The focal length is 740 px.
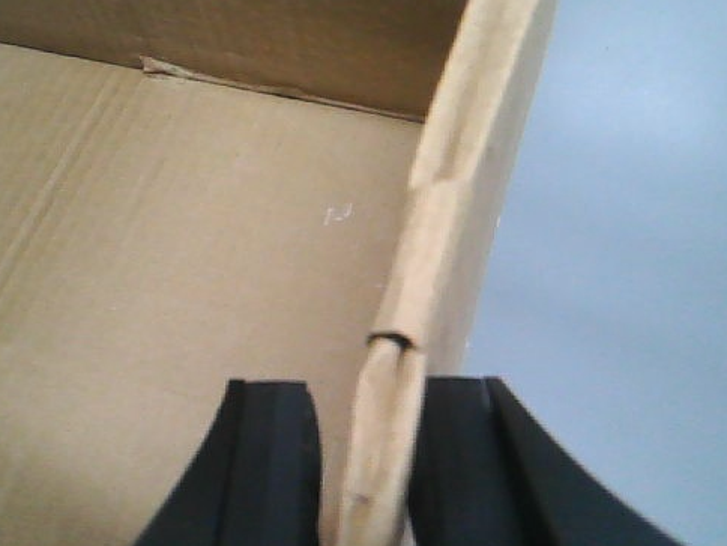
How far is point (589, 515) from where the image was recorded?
7.5 cm

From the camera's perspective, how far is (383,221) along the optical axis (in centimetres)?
32.3

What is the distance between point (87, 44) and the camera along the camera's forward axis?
353 mm

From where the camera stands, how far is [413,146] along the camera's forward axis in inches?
13.37

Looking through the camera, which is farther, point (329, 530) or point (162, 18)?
point (162, 18)

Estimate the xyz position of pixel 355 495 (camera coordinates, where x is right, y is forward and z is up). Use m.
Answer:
(-0.001, 0.087, -0.025)

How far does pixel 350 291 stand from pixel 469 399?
0.213 m

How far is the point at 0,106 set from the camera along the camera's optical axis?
35.9 cm

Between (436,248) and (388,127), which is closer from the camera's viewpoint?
(436,248)

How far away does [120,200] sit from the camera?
0.332 meters

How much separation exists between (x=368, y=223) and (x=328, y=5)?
9.2cm

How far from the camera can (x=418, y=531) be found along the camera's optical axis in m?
0.089

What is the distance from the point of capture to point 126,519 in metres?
0.277

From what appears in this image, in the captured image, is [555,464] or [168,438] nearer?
[555,464]

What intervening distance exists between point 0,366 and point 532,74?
25.1 centimetres

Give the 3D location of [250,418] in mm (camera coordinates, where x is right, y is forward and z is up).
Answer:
(-15, 97, -19)

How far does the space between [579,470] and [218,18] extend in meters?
0.271

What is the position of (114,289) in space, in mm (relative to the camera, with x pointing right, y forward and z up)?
(-104, 314, -7)

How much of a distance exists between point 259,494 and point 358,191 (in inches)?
9.85

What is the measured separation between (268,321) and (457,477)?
22.1 cm

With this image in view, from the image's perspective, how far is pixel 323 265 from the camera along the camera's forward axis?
0.313m
